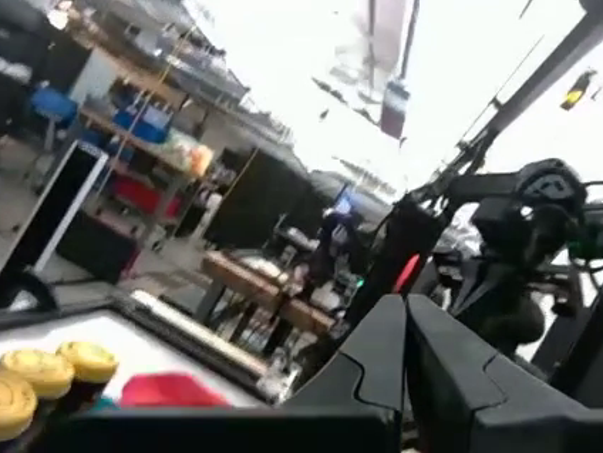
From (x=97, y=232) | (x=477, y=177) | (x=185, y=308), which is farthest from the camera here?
(x=97, y=232)

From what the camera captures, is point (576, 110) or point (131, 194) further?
point (131, 194)

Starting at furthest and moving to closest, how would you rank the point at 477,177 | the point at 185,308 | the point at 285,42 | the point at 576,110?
the point at 285,42 → the point at 576,110 → the point at 185,308 → the point at 477,177

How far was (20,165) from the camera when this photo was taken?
4.90 metres

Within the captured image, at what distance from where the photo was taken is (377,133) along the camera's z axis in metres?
4.56

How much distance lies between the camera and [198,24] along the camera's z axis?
5.00m

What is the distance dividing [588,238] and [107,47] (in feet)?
17.59

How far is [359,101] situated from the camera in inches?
174.27

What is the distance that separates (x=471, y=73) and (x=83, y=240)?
3.25 metres

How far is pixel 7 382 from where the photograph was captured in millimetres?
323

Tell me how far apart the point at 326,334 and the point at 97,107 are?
4.87 m

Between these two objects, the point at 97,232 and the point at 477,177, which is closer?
the point at 477,177

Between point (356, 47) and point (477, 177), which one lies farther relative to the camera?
point (356, 47)

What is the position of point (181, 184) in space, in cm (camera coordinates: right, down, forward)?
(-116.9, -41.3, 479.0)

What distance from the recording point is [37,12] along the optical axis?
4.42 metres

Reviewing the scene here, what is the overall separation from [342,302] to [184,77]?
144.25 inches

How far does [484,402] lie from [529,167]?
59.2cm

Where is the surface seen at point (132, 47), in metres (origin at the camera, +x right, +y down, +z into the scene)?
(-1.682, -1.807, 4.971)

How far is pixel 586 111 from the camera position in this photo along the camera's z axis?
2950mm

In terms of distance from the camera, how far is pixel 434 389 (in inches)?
2.93

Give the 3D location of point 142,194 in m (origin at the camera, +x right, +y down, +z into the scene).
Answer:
(-1.533, -0.311, 4.790)

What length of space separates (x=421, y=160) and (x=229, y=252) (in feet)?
9.14

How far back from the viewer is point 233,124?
4949mm
